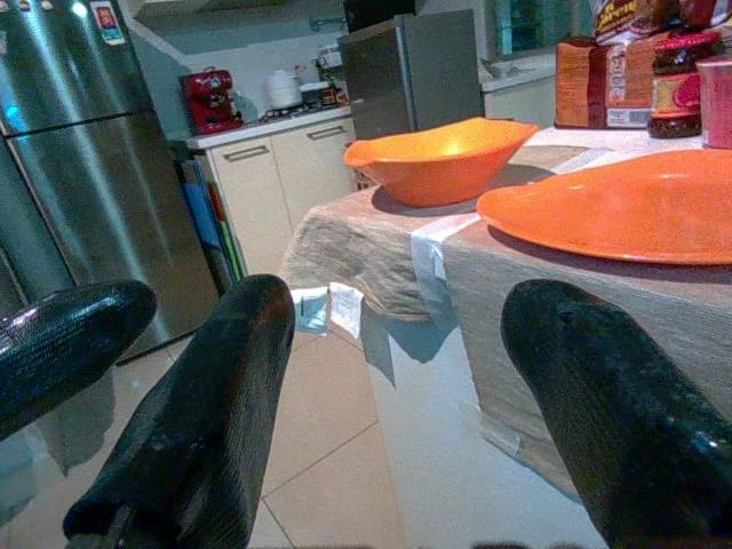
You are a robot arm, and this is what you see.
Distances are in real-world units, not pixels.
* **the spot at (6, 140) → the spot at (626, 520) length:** 73.7 inches.
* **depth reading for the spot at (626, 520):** 2.5 inches.
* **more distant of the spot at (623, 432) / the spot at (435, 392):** The spot at (435, 392).
